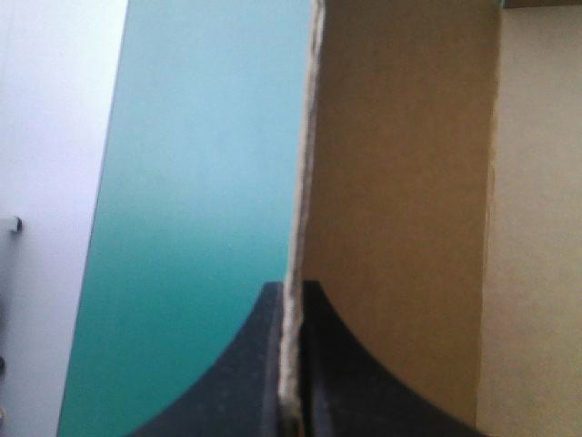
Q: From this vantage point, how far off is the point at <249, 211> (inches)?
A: 15.6in.
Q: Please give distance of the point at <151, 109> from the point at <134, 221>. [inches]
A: 4.5in.
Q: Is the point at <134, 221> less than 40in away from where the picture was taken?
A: Yep.
